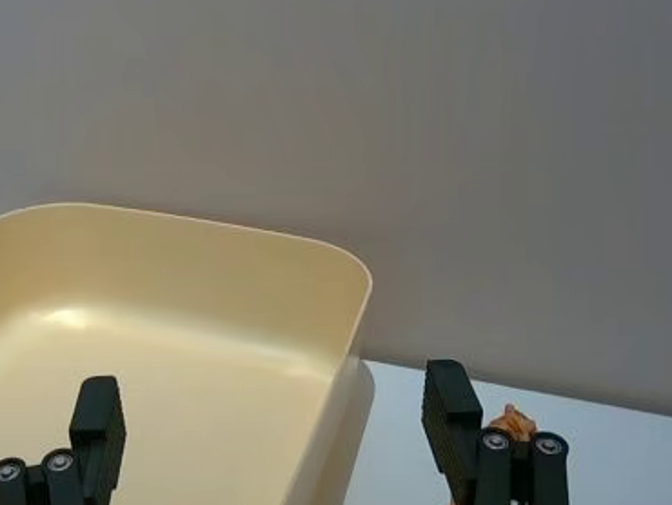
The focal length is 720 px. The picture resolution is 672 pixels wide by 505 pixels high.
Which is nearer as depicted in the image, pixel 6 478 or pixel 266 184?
pixel 6 478

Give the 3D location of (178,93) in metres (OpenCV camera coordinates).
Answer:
(-0.096, -0.097, 0.428)

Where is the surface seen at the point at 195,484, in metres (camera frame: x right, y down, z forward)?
(-0.072, 0.118, 0.359)

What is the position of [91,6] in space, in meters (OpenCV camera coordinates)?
(-0.147, -0.148, 0.413)

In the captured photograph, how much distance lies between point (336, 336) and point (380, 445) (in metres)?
0.074

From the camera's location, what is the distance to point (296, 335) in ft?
1.482

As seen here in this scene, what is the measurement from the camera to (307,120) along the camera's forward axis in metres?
0.422

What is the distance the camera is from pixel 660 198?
407mm

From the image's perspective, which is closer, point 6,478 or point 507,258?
point 6,478

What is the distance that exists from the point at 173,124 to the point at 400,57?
0.474 feet

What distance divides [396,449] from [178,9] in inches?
10.93

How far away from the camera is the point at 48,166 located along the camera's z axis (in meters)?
0.463

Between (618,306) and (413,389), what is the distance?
129mm

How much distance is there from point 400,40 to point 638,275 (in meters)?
0.190

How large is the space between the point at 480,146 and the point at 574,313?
4.64 inches

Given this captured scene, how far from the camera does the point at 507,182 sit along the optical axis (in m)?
0.417

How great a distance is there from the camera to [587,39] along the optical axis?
1.252ft

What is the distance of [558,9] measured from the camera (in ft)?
1.240

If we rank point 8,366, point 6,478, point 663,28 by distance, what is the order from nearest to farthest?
point 6,478 < point 663,28 < point 8,366

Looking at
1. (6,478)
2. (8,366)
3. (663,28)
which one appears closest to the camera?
(6,478)

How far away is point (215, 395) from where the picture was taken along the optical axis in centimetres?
42.0

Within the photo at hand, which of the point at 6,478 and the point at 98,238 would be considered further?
the point at 98,238

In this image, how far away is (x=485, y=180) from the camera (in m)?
0.419
